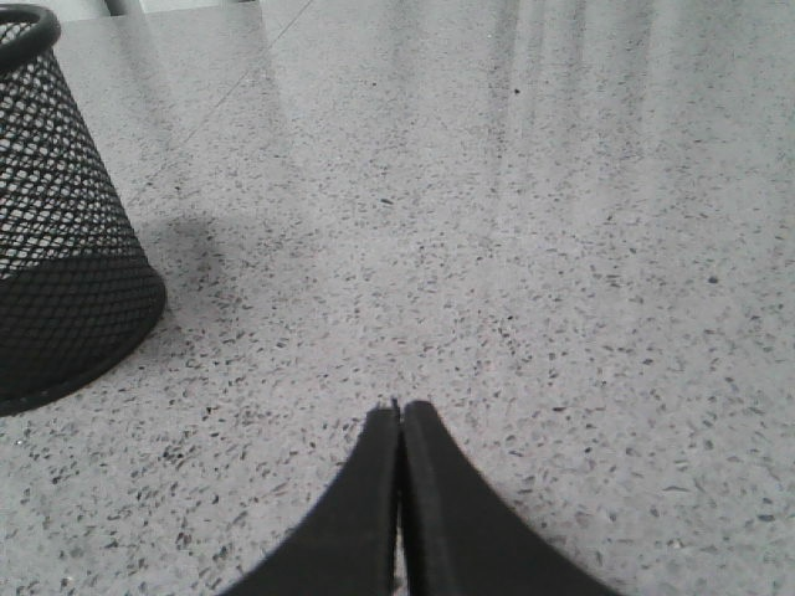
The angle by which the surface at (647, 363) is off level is 0 deg.
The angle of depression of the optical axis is 39 deg.
